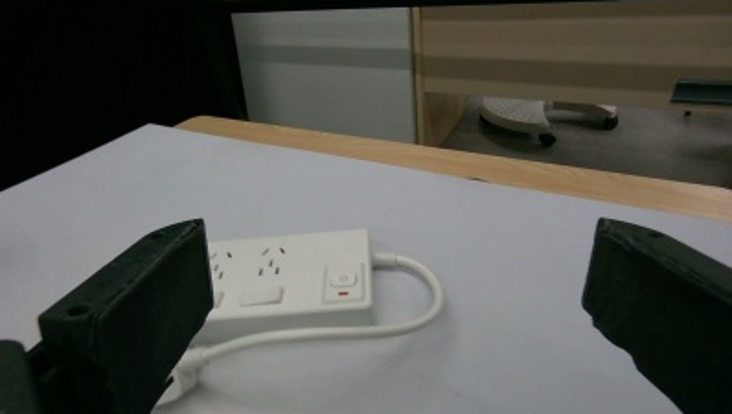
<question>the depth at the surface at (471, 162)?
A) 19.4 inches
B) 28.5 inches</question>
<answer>A</answer>
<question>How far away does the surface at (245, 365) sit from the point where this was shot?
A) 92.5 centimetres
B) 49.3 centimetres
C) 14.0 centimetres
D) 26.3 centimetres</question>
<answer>D</answer>
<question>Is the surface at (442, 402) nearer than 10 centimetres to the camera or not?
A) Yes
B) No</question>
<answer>B</answer>
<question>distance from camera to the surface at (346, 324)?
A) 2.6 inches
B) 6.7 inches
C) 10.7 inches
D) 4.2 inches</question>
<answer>C</answer>
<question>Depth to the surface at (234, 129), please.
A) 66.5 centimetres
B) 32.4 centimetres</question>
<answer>A</answer>
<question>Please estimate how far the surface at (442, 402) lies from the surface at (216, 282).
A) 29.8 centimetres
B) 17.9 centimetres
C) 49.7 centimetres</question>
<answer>B</answer>
